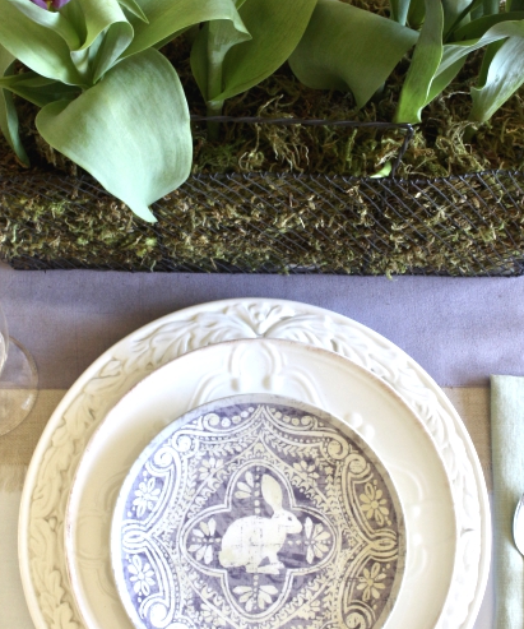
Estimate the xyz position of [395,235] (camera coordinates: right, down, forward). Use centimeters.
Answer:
(9, -5, 47)

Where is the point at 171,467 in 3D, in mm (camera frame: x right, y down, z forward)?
(-61, 103, 459)

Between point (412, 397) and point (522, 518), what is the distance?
12 cm

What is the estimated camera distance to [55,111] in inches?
14.0

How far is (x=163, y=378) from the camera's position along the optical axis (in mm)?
467

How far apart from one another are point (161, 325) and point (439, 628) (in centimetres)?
28

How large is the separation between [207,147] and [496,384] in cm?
29

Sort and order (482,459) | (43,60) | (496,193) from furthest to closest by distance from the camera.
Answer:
(482,459) > (496,193) > (43,60)

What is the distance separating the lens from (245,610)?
17.5 inches

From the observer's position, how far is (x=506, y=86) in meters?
0.38

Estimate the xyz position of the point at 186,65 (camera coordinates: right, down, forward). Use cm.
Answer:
(-5, -16, 42)

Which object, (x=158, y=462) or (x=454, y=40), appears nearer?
(x=454, y=40)

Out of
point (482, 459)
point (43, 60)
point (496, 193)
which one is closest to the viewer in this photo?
point (43, 60)

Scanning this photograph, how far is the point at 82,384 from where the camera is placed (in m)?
0.48

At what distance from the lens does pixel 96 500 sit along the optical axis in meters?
0.45

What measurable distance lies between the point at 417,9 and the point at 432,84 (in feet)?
0.17

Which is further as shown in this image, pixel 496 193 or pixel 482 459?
pixel 482 459

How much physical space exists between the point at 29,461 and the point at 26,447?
0.04 feet

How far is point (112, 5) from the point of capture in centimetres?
30

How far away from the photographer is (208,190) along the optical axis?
42 cm

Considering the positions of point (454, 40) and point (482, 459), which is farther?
point (482, 459)

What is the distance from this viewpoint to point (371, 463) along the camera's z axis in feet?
1.47

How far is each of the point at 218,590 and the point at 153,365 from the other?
0.52ft
